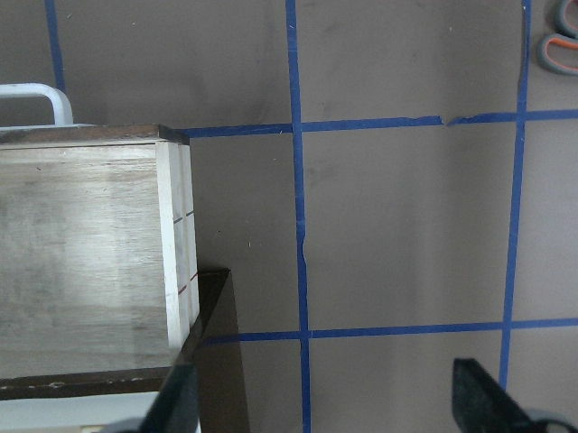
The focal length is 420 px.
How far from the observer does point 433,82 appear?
0.436 m

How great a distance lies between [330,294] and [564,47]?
35.9 centimetres

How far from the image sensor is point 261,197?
461 mm

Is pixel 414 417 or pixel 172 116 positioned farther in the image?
pixel 414 417

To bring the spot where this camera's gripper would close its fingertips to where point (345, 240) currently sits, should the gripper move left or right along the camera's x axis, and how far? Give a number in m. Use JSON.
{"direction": "right", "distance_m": 0.050}

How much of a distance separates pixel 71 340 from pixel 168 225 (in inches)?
6.01

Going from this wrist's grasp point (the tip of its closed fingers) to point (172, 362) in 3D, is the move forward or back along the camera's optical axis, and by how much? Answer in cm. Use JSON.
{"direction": "forward", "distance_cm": 14.3}

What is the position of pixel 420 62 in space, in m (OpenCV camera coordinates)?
(0.134, -0.161, 0.432)

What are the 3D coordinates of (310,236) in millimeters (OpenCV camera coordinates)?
(22, 21, 470)

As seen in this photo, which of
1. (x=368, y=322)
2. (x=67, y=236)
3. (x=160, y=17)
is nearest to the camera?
(x=67, y=236)

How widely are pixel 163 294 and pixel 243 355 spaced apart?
0.187 m

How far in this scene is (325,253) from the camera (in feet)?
1.557

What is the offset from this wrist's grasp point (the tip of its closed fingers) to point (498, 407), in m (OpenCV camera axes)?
(0.045, -0.006, -0.047)

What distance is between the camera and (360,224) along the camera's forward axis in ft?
1.534

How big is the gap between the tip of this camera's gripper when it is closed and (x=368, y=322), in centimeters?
34.7

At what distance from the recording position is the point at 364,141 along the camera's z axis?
0.449 meters

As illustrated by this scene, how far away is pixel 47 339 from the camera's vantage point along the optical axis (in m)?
0.354

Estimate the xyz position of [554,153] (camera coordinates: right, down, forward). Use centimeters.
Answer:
(28.5, -7.0, 45.2)

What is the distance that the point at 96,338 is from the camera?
1.162 feet

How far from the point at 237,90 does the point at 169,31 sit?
9.0 cm

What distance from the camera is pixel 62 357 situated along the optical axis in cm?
35.6

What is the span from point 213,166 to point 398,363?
318 mm

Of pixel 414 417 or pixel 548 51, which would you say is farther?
pixel 414 417

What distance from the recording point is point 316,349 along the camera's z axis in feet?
1.636

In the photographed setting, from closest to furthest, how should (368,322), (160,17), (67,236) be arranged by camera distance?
(67,236)
(160,17)
(368,322)

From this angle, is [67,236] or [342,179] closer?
[67,236]

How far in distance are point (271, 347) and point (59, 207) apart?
0.921 feet
